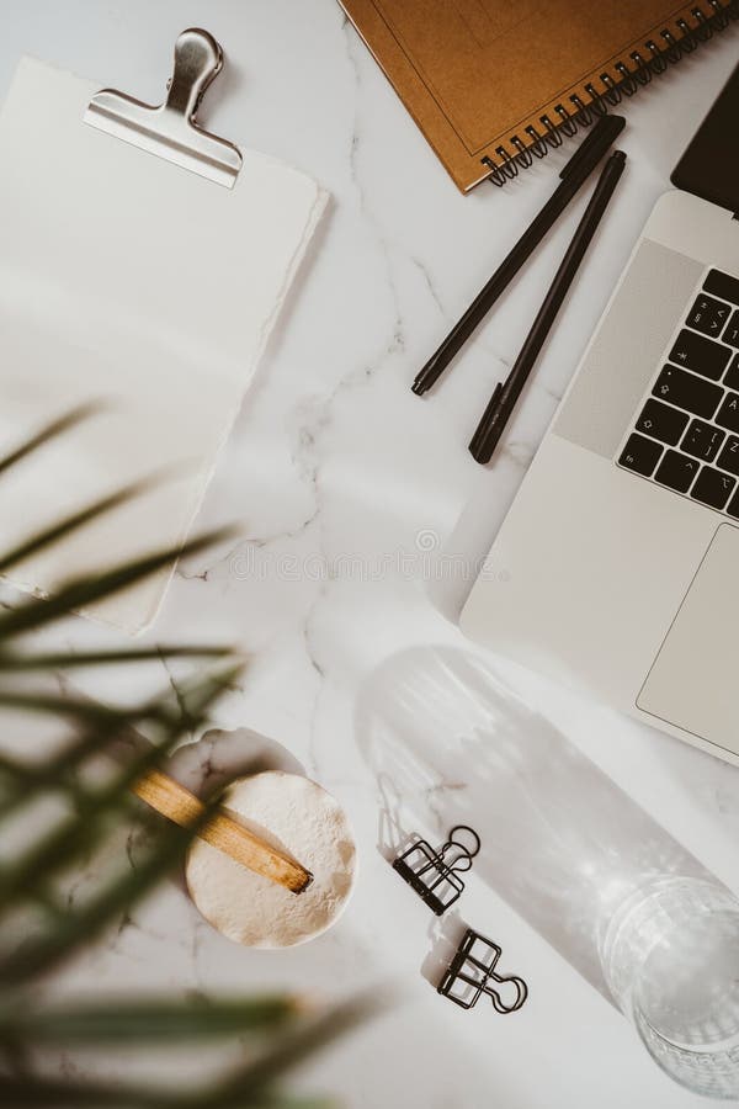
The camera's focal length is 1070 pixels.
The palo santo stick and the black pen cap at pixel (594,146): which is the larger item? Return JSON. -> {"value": "palo santo stick"}
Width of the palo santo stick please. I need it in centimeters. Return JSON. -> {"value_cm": 1.4}
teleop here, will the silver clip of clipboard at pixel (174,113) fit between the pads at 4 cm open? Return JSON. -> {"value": false}
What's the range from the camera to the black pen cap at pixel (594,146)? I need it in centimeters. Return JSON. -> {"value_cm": 47.0}
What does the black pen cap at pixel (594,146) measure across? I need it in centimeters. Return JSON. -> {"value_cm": 1.0}
